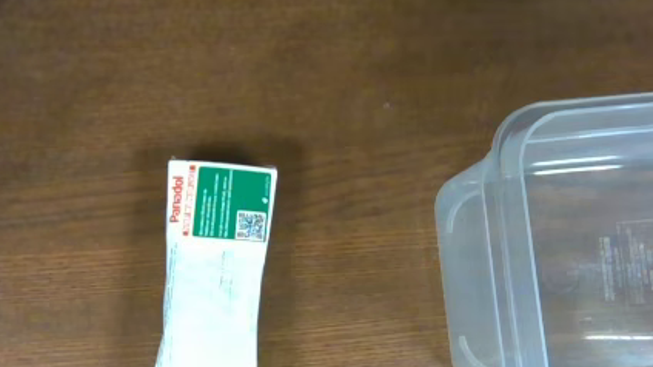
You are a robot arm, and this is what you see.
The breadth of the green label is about 1.3 inches.
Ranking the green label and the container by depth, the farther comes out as the container.
